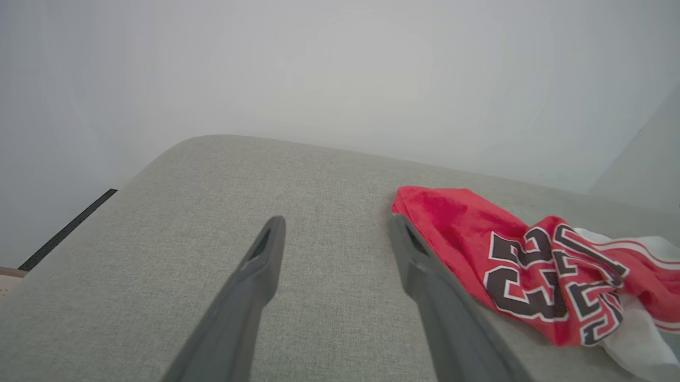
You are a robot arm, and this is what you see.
### The garment @ column 451, row 222 is it farther from camera than the surface at column 514, row 126? (yes/no)
no

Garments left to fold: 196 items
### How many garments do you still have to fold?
196 items

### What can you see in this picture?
A red jersey-like garment with black and white lettering lies on a grey fabric surface in front of a pale wall, with two dark gripper fingers in the foreground.

### What depth does the camera see the surface at column 341, row 343 at?
That's 0.205 m.

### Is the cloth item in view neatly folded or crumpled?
It is crumpled.

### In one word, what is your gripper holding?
Nothing

